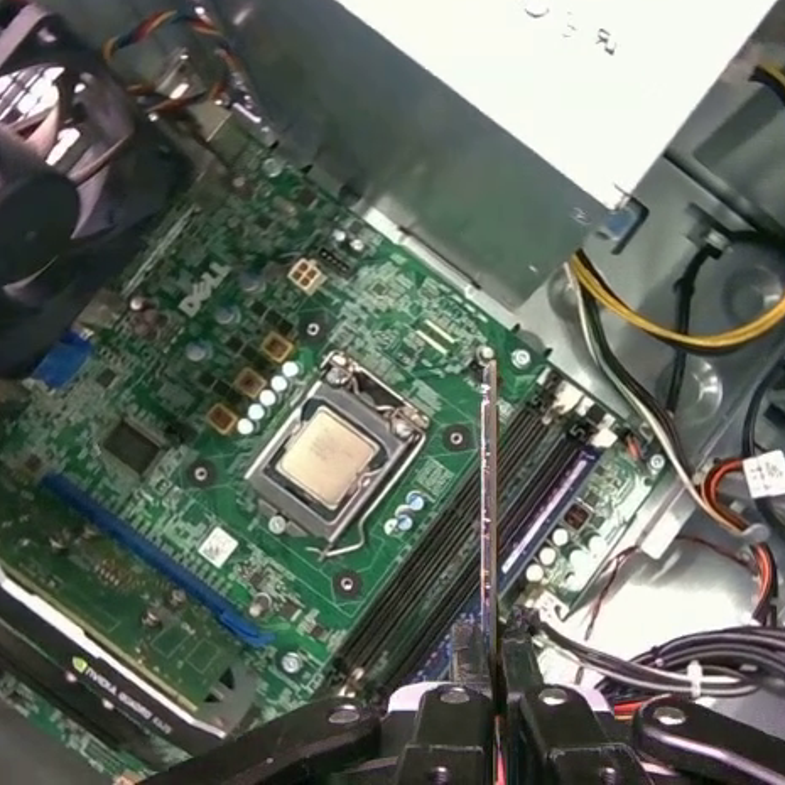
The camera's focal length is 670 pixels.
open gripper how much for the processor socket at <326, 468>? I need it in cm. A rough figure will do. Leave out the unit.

5

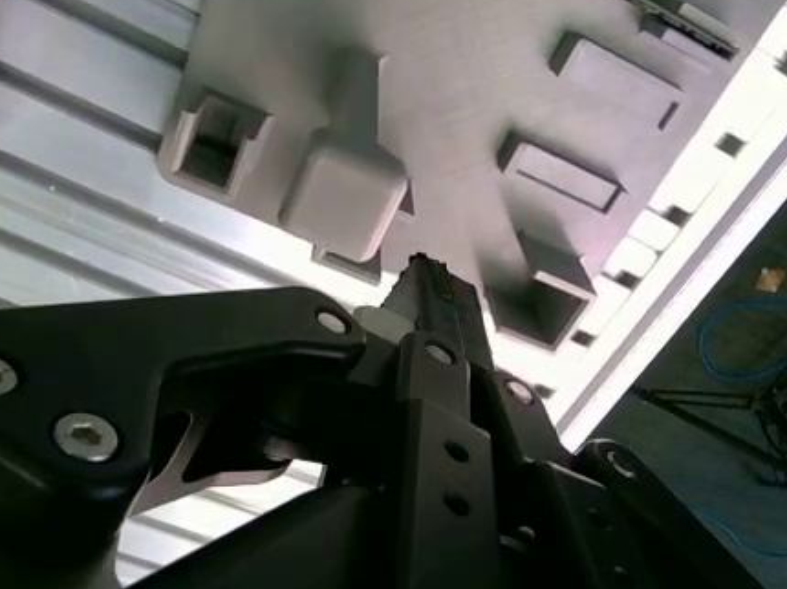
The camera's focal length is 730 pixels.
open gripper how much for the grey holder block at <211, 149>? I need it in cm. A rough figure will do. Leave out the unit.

3

